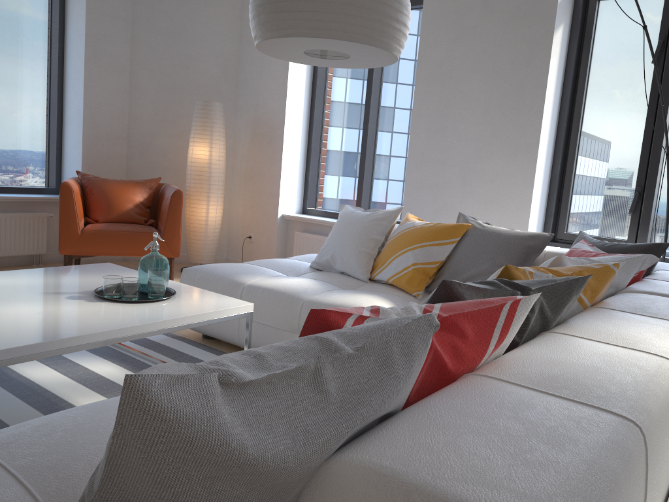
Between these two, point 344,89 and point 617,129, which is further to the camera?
point 344,89

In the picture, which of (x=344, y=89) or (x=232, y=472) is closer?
(x=232, y=472)

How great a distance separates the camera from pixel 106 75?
523 cm

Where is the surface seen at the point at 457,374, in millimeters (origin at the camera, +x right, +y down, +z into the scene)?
(213, 214, 1003)

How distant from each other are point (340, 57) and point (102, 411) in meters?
1.72

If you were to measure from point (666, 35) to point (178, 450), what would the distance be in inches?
169

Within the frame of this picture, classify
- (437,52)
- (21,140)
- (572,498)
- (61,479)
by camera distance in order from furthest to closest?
(21,140) → (437,52) → (61,479) → (572,498)

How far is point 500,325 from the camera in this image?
1074 mm

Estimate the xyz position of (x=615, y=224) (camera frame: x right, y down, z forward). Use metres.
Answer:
(1.97, -0.19, 4.06)

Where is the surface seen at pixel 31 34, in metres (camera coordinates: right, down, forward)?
(-2.67, -1.90, 5.11)

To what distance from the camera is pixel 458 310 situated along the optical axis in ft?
3.52

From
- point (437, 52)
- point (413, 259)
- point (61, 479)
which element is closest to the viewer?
point (61, 479)

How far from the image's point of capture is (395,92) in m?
5.06

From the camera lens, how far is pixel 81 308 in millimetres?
2160

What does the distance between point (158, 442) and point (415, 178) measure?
4.10 metres

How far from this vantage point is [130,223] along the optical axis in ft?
15.2

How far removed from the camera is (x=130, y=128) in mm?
5481

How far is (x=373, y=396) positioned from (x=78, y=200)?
4144 mm

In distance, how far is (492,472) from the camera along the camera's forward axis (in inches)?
24.4

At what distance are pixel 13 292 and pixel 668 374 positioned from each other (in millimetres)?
2268

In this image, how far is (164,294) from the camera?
2412 millimetres

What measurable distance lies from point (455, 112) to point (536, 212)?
0.94 m

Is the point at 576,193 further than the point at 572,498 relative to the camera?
Yes
